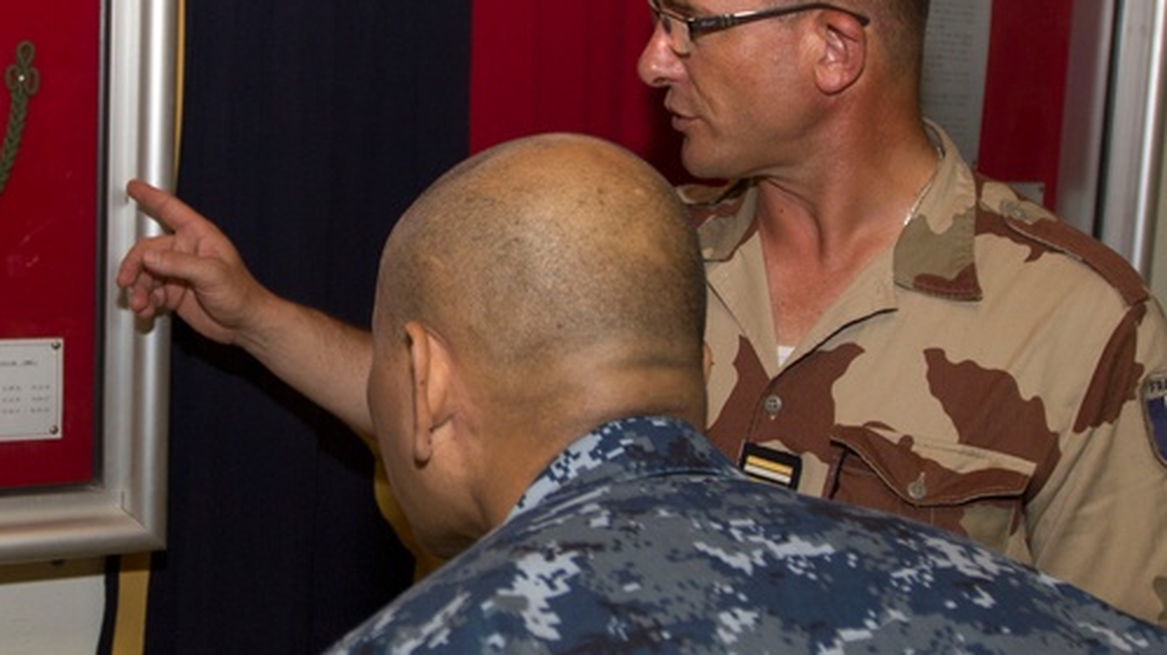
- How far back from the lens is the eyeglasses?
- 1.63 m
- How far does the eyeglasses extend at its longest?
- 0.18 m
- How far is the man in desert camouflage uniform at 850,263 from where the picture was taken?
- 1.69 m
